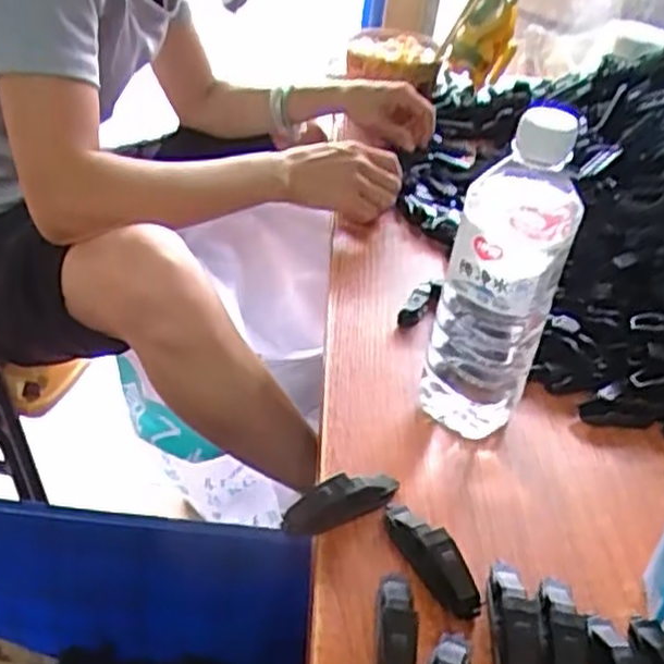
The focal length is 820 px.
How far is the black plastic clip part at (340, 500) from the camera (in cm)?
47.7
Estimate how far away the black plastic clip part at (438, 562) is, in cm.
45.1
